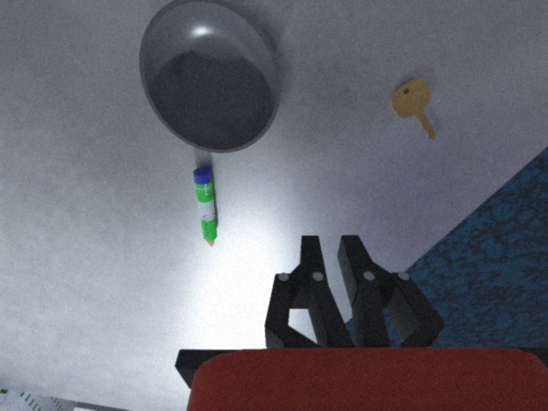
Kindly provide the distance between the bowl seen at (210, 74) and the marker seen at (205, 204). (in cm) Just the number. 11.8
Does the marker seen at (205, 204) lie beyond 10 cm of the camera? Yes
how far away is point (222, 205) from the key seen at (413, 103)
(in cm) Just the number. 20.1
